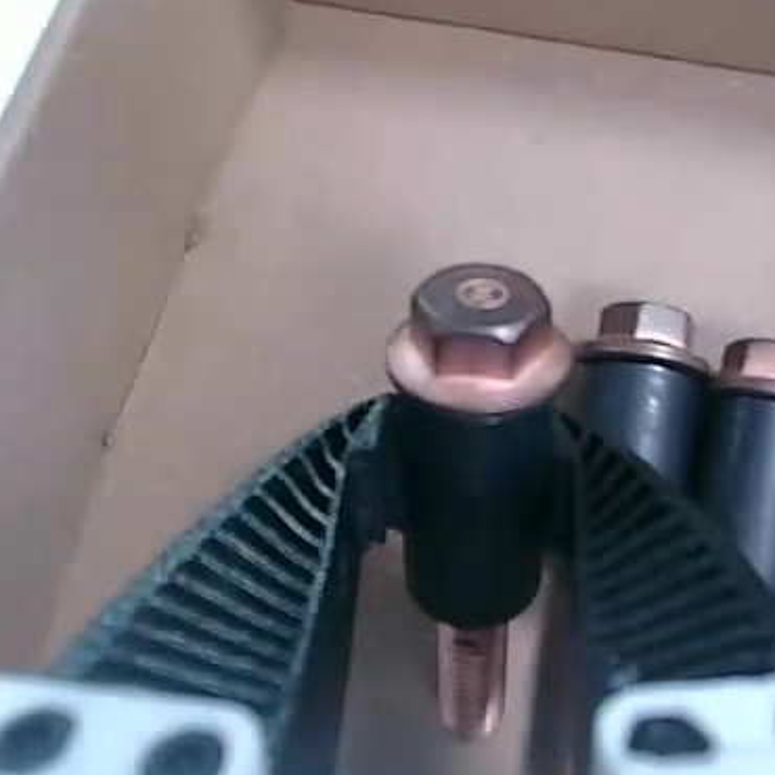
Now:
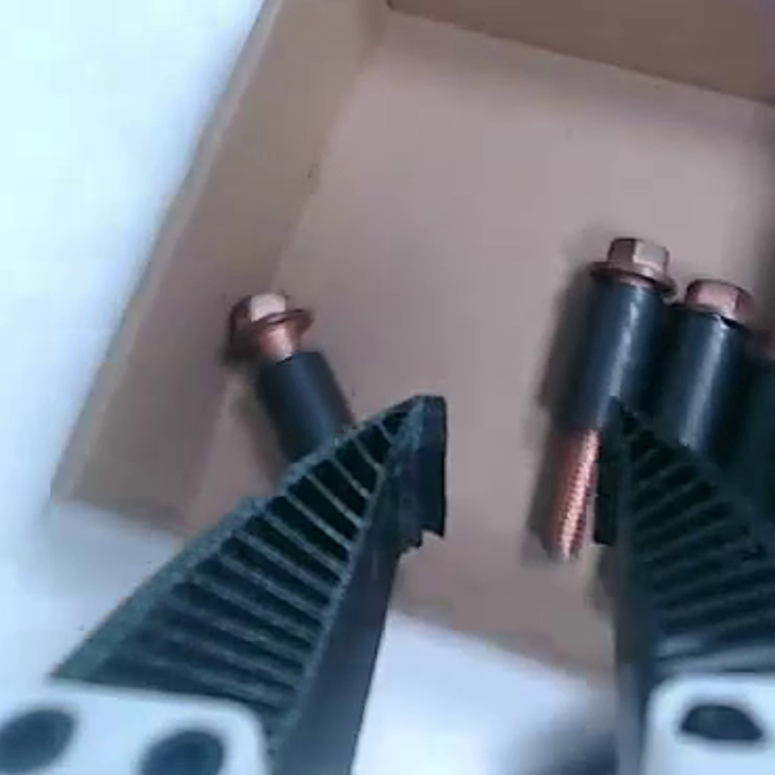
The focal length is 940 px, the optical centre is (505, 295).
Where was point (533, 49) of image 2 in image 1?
[488, 38]
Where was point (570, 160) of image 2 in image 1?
[548, 183]
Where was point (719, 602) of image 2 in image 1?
on the gripper
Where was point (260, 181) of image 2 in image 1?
[95, 240]
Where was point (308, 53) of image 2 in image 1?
[161, 56]
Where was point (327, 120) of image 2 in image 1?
[212, 154]
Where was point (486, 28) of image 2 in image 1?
[424, 14]
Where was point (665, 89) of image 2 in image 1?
[674, 76]
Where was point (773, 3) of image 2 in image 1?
out of view
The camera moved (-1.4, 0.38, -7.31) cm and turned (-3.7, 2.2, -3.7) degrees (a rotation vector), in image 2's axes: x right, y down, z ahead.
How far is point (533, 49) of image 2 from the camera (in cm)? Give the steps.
Same point in image 1: (488, 38)
Lens distortion: small
With the camera's turn undone = (488, 38) rotated by (3.7, -2.2, 3.7) degrees = (470, -31)
Disparity in y = -31 − 49 = -80 px
Pixels from centre = -31 − 295 = -326 px
Depth = (focal length × move down − pixels from centre × move ahead) ÷ disparity = (940 × 0.38 − (-326) × (-7.31)) ÷ (-80) = (357.2 − 2383.06) ÷ (-80) = -2025.86 ÷ (-80) = 25.3 cm
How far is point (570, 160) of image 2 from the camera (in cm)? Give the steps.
Same point in image 1: (548, 183)
Lens distortion: small
With the camera's turn undone = (548, 183) rotated by (3.7, -2.2, 3.7) degrees = (521, 123)
Disparity in x = 521 − 570 = -49 px
Pixels from centre = 521 − 505 = 16 px
Depth = (focal length × move right − pixels from centre × move ahead) ÷ disparity = (940 × (-1.4) − 16 × (-7.31)) ÷ (-49) = (-1316 − (-116.96)) ÷ (-49) = -1199.04 ÷ (-49) = 24.5 cm
